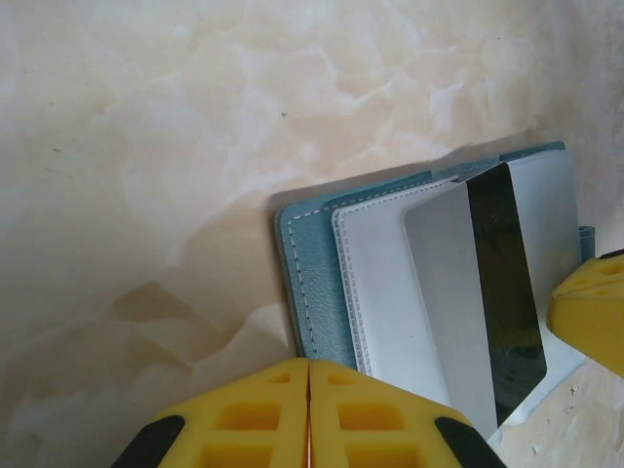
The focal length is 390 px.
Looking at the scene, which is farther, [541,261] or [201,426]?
[541,261]

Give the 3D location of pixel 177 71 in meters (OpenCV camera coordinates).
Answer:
(-0.026, -0.033, 0.077)

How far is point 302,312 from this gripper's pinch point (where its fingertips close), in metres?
0.017

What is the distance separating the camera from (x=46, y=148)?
0.064 metres

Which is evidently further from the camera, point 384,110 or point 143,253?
point 384,110

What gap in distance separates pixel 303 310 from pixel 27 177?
60 millimetres

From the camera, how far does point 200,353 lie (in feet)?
0.264

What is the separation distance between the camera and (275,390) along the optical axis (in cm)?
7.3

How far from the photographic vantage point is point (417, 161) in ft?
0.400

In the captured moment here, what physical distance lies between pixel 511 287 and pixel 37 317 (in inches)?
5.38

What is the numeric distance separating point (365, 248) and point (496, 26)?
0.119 meters

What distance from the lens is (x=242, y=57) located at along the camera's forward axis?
85mm

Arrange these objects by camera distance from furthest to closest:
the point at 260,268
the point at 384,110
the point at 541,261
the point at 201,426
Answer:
1. the point at 541,261
2. the point at 384,110
3. the point at 260,268
4. the point at 201,426

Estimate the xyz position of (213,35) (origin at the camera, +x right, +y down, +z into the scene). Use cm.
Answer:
(-2.0, -4.3, 8.1)

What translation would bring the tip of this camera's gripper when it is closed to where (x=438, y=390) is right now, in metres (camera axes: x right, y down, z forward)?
(0.038, 0.011, 0.019)

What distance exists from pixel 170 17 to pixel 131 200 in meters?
0.038

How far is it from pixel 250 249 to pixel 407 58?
0.261 feet

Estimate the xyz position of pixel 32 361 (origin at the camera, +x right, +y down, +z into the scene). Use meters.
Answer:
(-0.046, 0.021, 0.063)

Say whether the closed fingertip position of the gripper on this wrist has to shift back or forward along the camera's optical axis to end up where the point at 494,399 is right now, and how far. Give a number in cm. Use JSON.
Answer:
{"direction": "forward", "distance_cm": 3.5}

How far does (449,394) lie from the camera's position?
11.6 centimetres

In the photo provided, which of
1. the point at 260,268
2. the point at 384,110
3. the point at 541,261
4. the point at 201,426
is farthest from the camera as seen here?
the point at 541,261

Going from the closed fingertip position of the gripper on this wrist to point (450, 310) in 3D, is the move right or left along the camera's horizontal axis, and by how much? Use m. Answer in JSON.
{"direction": "right", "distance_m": 0.043}

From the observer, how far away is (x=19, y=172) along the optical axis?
0.062 metres

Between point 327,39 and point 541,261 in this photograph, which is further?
point 541,261

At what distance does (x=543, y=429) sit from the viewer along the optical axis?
17.9 cm

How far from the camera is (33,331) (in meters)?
0.063

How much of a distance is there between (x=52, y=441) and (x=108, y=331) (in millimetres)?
20
